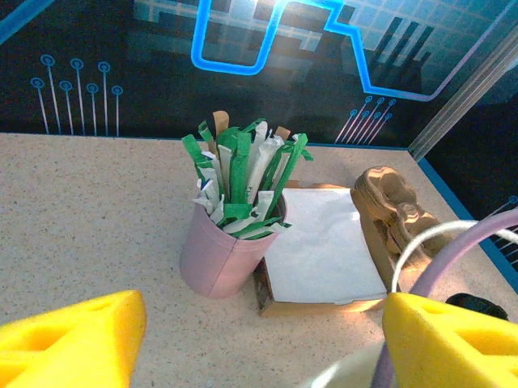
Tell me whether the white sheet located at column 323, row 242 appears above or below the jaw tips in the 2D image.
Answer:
Above.
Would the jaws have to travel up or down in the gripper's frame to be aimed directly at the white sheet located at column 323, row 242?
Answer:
Down.
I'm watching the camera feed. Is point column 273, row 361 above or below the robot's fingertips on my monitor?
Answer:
Below.
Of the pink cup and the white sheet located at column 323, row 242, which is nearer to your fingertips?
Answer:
The pink cup.
